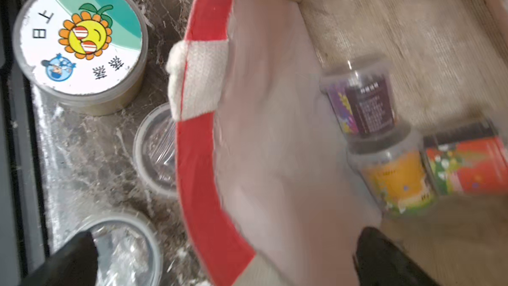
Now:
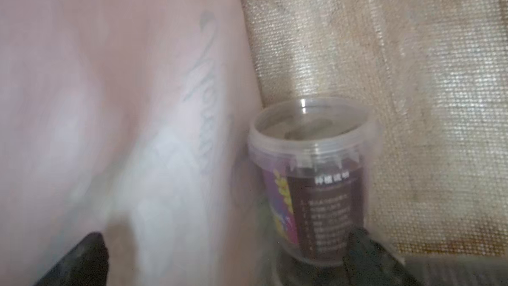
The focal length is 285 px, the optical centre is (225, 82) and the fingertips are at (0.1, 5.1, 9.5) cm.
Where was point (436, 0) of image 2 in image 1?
out of view
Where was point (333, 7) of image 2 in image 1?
[355, 6]
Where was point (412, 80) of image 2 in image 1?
[409, 37]
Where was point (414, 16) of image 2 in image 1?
[403, 1]
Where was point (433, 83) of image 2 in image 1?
[422, 36]
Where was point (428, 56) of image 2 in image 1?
[416, 22]
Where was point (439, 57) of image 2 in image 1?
[422, 21]
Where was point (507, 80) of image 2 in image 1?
[462, 26]
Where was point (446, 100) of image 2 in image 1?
[431, 43]
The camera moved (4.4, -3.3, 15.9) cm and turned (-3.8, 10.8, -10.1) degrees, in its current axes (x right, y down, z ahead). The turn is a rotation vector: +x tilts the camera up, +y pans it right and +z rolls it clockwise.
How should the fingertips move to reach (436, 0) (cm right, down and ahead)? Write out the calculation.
In image 1: out of view, so can't triangulate
Depth ≈ 14.8 cm
Right of the camera ≈ 10.9 cm
Down from the camera ≈ -4.0 cm
From the fingertips = (right, down, depth) - fingertips = (10.9, -4.0, 14.8) - (0.1, 5.1, 9.5) = (10.8, -9.1, 5.3) cm
Is that point where the fingertips would close? no
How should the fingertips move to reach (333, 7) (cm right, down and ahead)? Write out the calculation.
In image 1: (355, 6)
Lens distortion: small, but non-square pixels can throw off triangulation
Depth ≈ 17.1 cm
Right of the camera ≈ 6.5 cm
Down from the camera ≈ -4.2 cm
From the fingertips = (right, down, depth) - fingertips = (6.5, -4.2, 17.1) - (0.1, 5.1, 9.5) = (6.4, -9.3, 7.6) cm
Is that point where the fingertips would close? no
